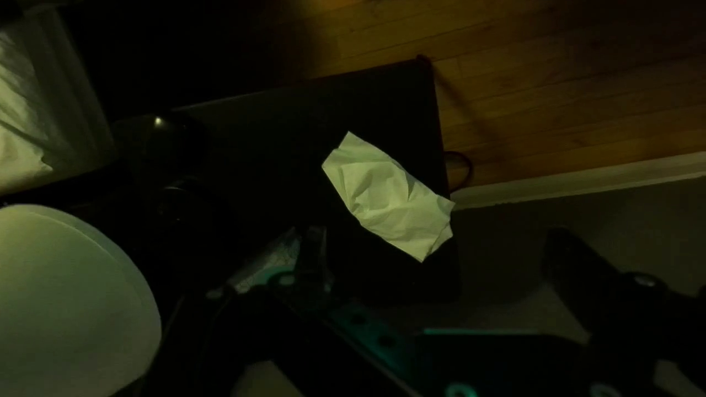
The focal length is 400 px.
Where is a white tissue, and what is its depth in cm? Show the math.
Position in the image: (393, 204)
Edges: (328, 156), (444, 241)
Apparent size = √((444 − 328)² + (241 − 156)²) = 144 px
Physical size ≈ 21.9 cm
Depth = focal length × physical size ÷ apparent size = 400 × 21.9 ÷ 144 = 60.8 cm
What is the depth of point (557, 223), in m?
1.07
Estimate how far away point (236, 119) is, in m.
0.63
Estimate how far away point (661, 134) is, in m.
1.15
